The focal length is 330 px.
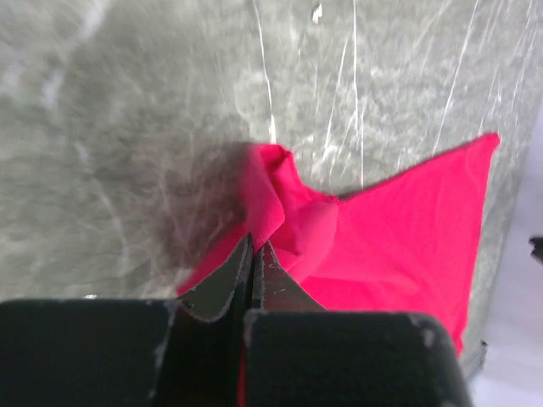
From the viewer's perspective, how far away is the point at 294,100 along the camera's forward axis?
0.26 metres

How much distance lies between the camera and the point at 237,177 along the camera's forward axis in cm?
24.3

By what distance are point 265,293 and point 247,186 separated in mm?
161

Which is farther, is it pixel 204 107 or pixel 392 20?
pixel 392 20

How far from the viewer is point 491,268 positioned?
2.245 feet

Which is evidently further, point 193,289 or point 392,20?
point 392,20

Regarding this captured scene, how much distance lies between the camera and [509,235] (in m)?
0.70

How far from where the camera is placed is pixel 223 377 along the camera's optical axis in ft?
0.21

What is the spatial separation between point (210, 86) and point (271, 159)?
70 millimetres

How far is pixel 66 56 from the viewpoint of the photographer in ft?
0.54

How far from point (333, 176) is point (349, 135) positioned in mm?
42

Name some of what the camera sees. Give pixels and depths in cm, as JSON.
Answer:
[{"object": "crimson cloth", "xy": [382, 229], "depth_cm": 37.3}]

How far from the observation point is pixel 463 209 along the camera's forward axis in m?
0.51

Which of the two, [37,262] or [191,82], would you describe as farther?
[191,82]

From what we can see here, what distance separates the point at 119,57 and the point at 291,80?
12.3cm

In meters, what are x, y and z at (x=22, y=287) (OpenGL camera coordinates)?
(-0.133, -0.044, -0.177)

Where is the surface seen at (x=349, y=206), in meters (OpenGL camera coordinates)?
(0.078, -0.001, -0.328)

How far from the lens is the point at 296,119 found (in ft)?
0.87
